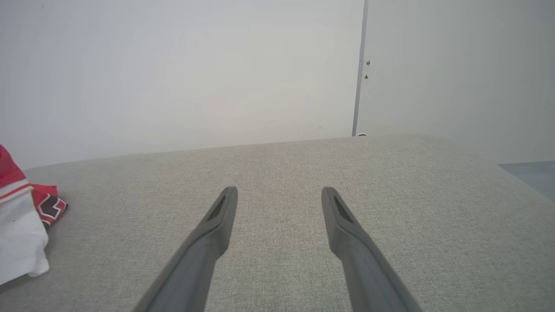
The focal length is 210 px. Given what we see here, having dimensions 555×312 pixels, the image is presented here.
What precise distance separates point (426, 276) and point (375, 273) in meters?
0.174

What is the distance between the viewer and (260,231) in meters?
0.237

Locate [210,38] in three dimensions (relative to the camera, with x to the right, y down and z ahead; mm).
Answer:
(-162, -285, 522)

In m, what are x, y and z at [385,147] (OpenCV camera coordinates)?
(0.200, -0.013, 0.394)

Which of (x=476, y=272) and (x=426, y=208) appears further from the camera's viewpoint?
(x=426, y=208)

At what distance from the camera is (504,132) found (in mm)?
703

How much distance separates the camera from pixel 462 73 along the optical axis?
61.0 centimetres

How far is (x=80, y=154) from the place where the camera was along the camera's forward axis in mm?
672

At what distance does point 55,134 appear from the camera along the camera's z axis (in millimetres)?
639

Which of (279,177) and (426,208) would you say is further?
(279,177)

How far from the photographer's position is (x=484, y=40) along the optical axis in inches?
22.32

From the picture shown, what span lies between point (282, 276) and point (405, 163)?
0.266m

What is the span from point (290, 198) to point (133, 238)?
189 mm

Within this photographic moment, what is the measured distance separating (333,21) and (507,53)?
0.536 metres

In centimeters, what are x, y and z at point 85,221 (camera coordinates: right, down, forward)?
(-25.0, 8.7, 27.3)

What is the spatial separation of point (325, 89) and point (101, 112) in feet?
2.110

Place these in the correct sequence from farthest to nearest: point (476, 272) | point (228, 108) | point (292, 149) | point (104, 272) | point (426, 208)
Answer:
point (228, 108)
point (292, 149)
point (426, 208)
point (104, 272)
point (476, 272)

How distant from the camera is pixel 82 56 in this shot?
1.738 ft

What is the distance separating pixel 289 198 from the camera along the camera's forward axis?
279 mm

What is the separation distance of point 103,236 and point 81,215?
0.251 ft

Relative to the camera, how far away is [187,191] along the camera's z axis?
0.307 metres

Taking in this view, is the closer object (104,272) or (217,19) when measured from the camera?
(104,272)

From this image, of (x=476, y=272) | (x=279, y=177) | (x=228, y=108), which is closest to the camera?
(x=476, y=272)
